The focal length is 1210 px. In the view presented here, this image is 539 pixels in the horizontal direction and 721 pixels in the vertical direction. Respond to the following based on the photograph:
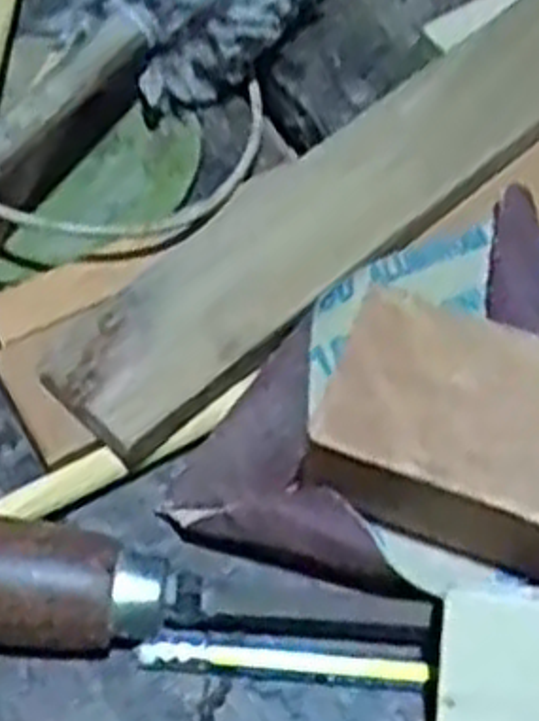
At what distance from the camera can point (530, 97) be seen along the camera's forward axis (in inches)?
14.93

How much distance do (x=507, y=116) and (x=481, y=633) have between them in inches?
6.67

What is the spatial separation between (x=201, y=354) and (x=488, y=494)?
8.4 centimetres

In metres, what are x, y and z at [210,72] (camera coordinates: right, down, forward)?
(-0.019, -0.091, 0.387)

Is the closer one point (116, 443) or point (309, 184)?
point (116, 443)

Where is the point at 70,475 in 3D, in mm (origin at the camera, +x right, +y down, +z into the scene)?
(-53, 31, 316)

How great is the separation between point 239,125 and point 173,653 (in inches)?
7.14

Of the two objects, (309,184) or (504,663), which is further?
(309,184)

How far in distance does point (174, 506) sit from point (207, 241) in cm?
7.8

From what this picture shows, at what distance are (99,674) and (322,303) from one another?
11.6 centimetres

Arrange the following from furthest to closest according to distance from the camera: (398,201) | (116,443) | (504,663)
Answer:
(398,201) → (116,443) → (504,663)

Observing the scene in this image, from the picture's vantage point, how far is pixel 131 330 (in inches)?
12.74

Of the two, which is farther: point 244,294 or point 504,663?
point 244,294

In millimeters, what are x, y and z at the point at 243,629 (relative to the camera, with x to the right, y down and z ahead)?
(-7, 68, 303)

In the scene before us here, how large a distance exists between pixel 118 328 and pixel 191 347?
2.1 centimetres

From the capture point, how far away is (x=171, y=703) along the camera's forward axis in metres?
0.298

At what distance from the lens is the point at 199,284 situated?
334mm

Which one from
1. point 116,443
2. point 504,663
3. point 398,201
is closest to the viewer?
point 504,663

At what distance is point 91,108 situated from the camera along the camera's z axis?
0.384 m

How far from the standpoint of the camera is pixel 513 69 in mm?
384

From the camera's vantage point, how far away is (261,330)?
32.7 cm

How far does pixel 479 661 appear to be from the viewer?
0.279 meters

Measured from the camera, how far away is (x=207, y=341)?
0.323 meters
